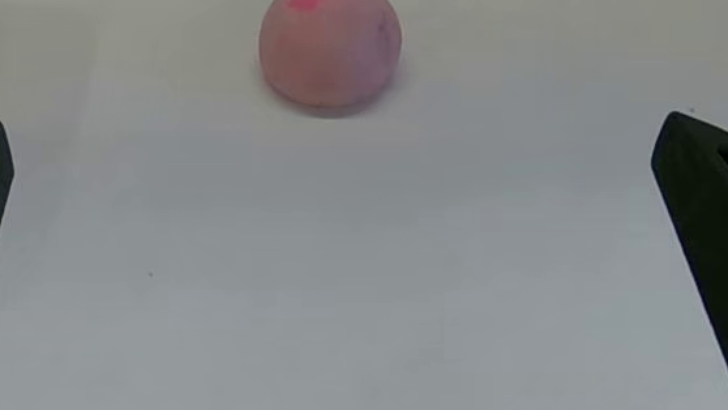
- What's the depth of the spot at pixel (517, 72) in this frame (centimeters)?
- About 39.4cm.
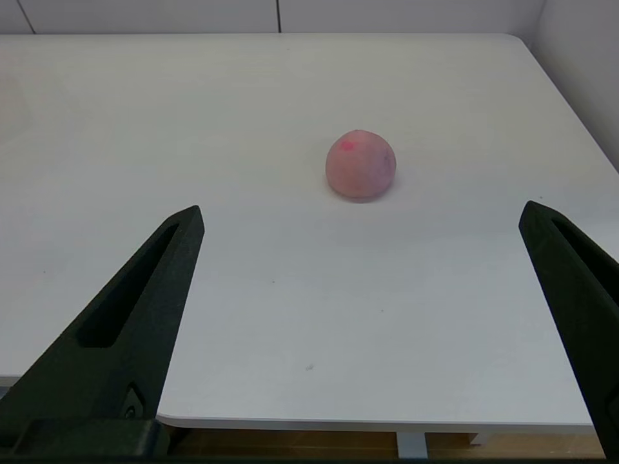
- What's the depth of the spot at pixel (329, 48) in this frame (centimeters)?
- About 59.5cm.
